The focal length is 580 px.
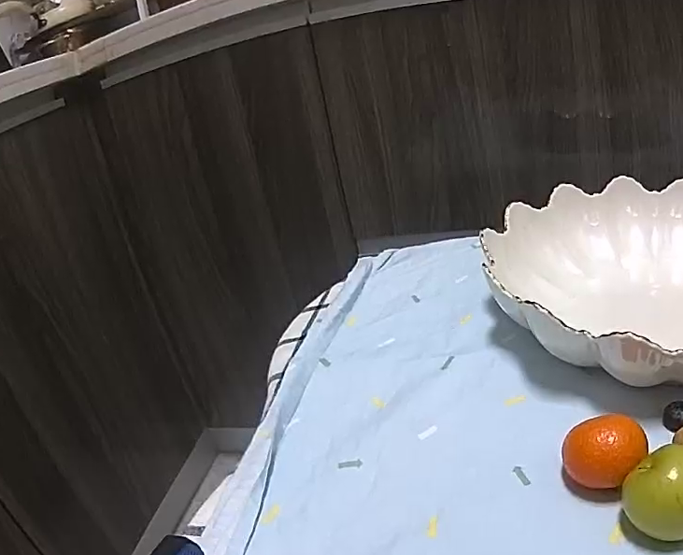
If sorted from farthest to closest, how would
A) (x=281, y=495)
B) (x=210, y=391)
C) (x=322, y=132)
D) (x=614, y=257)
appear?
(x=210, y=391), (x=322, y=132), (x=614, y=257), (x=281, y=495)

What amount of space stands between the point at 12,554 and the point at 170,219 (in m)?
0.538

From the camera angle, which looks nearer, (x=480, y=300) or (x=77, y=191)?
(x=480, y=300)

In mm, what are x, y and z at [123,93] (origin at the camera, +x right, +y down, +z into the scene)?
(-334, -284, 799)

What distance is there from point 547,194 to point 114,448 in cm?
73.2

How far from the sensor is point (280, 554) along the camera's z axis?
0.283 m

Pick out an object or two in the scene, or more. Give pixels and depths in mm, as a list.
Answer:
- empty white scalloped bowl (661, 285): 443 mm
- blueberry (678, 415): 293 mm
- green apple (668, 493): 218 mm

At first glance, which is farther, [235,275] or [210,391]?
[210,391]

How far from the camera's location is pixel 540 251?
47.2cm

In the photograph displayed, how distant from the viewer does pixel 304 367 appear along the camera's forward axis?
434 mm

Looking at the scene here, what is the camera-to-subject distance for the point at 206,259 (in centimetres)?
89.4

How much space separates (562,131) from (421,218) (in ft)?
0.716

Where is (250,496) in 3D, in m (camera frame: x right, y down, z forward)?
(-0.058, 0.129, 0.326)

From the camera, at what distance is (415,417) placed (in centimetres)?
36.2

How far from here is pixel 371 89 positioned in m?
0.705

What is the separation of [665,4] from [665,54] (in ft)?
0.212

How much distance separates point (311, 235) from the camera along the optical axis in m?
0.825

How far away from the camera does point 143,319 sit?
0.941m
